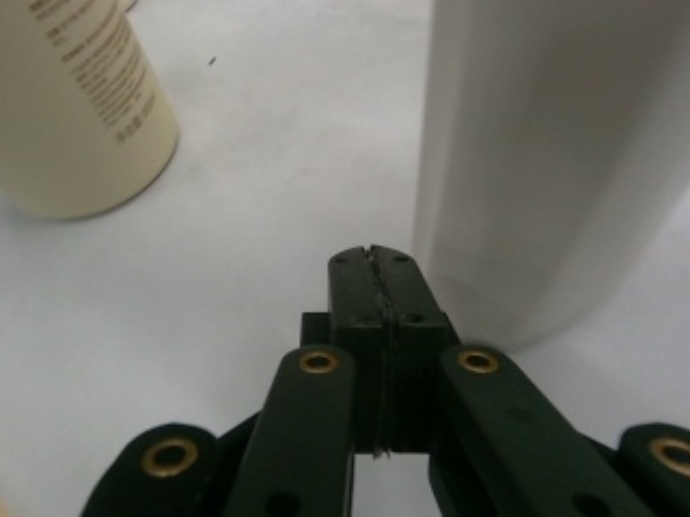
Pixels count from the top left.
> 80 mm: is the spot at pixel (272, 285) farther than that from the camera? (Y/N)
Y
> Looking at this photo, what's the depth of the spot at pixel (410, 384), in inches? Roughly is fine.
3 in
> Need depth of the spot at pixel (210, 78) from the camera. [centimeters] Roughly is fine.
23 cm
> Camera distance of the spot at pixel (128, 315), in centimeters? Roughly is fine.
16 cm
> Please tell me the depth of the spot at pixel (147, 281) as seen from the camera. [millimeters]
169 mm
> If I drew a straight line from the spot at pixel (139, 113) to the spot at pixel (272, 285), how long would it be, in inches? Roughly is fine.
3 in
